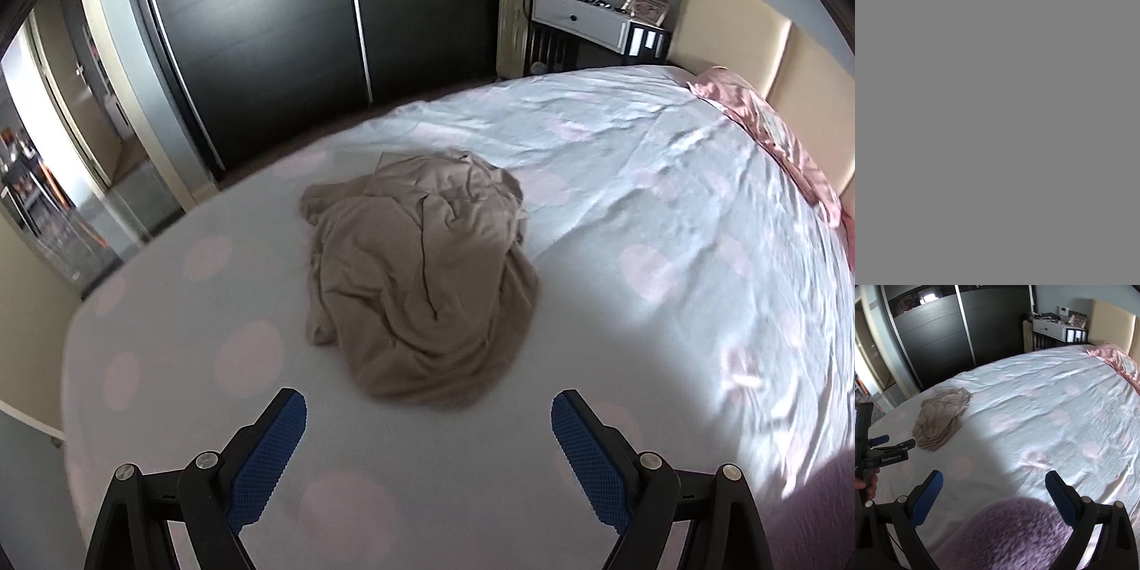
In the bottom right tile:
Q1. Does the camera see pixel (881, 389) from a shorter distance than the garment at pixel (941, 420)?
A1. No

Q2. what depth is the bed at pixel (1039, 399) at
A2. About 44.0 centimeters

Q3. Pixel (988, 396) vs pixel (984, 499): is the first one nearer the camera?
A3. No

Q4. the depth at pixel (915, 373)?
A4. About 122.8 centimeters

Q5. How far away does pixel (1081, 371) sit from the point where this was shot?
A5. About 54.6 centimeters

